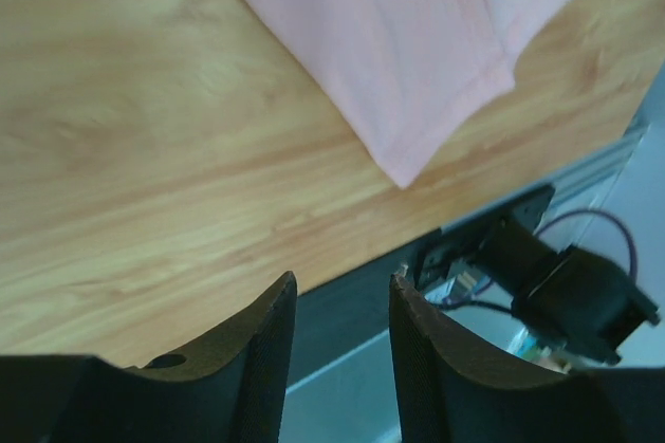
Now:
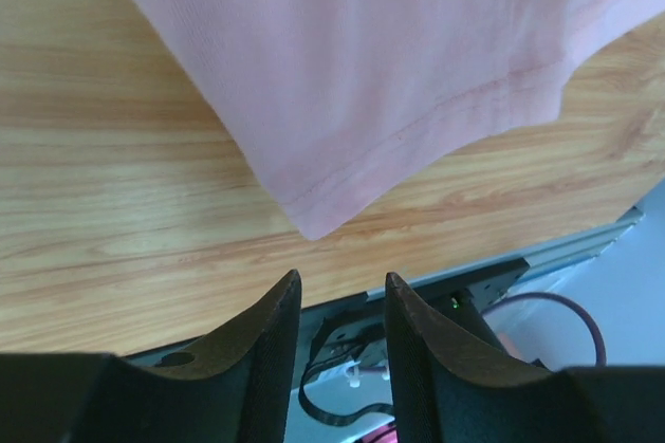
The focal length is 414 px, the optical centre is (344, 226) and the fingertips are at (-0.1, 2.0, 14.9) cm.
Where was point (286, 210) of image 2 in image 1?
[390, 173]
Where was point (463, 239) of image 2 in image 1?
[495, 176]
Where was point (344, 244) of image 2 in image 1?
[418, 193]
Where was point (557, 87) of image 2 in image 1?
[509, 71]
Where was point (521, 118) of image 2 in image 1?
[496, 93]
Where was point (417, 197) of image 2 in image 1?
[453, 153]
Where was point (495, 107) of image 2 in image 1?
[479, 92]
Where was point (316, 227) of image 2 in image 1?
[405, 181]
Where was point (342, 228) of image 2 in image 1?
[416, 183]
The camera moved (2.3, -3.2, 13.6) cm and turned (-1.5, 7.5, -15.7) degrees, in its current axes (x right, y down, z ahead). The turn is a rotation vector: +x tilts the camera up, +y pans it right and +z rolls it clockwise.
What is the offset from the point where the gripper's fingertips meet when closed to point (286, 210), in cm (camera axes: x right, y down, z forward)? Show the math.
Match in image 1: (390, 173)
Lens distortion: small
Corrected for the turn = (390, 173) rotated by (1.5, -7.5, 15.7) degrees = (350, 170)
Disparity in x = 350 − 286 = 64 px
Pixels from centre = 350 − 344 = 6 px
Depth = (focal length × move right − pixels from centre × move ahead) / disparity = (414 × 2.3 − 6 × 13.6) / 64 = (952.2 − 81.6) / 64 = 870.6 / 64 = 13.6 cm
Right of the camera = (x − centre x) × depth / focal length = (286 − 344) × 13.6 / 414 = -1.9 cm
Down from the camera = (y − centre y) × depth / focal length = (210 − 226) × 13.6 / 414 = -0.5 cm
From the fingertips = (right, down, depth) − fingertips = (-1.9, -0.5, 13.6) − (-0.1, 2.0, 14.9) = (-1.8, -2.5, -1.3) cm
Between the fingers? no
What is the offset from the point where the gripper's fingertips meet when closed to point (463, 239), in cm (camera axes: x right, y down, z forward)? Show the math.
Match in image 1: (495, 176)
Lens distortion: small
Corrected for the turn = (495, 176) rotated by (1.5, -7.5, 15.7) degrees = (446, 201)
Disparity in y = 201 − 239 = -38 px
Pixels from centre = 201 − 226 = -25 px
Depth = (focal length × move down − pixels from centre × move ahead) / disparity = (414 × (-3.2) − (-25) × 13.6) / (-38) = (-1324.8 − (-340)) / (-38) = -984.8 / (-38) = 25.9 cm
Right of the camera = (x − centre x) × depth / focal length = (463 − 344) × 25.9 / 414 = 7.4 cm
Down from the camera = (y − centre y) × depth / focal length = (239 − 226) × 25.9 / 414 = 0.8 cm
From the fingertips = (right, down, depth) − fingertips = (7.4, 0.8, 25.9) − (-0.1, 2.0, 14.9) = (7.5, -1.2, 11.0) cm
Between the fingers? no
